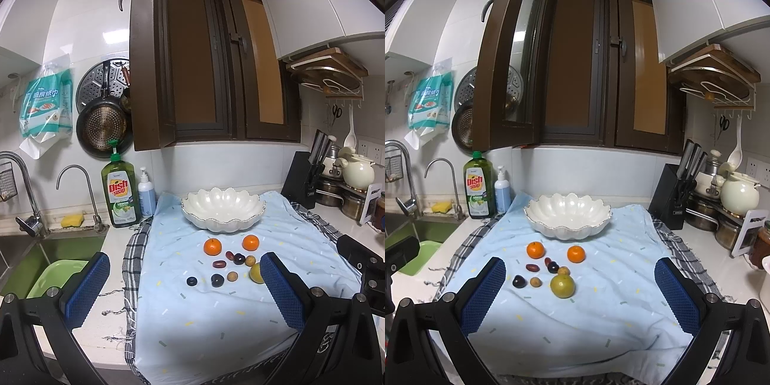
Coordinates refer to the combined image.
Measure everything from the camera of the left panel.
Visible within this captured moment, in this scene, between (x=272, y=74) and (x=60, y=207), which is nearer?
(x=60, y=207)

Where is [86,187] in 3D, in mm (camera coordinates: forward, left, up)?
(631, 419, 23)

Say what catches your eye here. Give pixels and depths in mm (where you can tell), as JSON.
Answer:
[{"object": "checked cloth", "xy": [135, 255], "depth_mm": 444}, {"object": "small pump bottle", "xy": [146, 197], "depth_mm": 620}, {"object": "steel sink", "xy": [9, 257]}, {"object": "green basin", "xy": [51, 277], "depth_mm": 488}, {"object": "green dish soap bottle", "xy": [121, 196], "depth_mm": 555}]

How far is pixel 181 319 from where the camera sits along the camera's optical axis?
0.262 meters

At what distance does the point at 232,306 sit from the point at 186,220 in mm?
373

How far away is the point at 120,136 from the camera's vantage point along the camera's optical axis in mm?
562

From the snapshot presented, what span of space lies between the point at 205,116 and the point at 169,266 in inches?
26.27

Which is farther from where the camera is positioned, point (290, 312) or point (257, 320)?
point (257, 320)

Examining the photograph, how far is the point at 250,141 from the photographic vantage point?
0.755m

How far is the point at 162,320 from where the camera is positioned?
10.20 inches

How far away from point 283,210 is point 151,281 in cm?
54.9

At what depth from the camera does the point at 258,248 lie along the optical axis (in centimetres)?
45.1

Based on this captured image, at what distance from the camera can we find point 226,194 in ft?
2.348

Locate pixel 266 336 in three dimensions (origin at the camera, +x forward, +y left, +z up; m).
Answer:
(0.211, -0.125, -0.233)

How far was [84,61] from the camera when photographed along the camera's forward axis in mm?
464

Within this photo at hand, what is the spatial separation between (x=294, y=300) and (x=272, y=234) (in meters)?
0.487

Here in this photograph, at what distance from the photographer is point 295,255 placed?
1.322ft

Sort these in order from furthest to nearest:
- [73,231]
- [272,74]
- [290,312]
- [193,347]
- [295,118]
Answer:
[295,118] → [272,74] → [73,231] → [193,347] → [290,312]
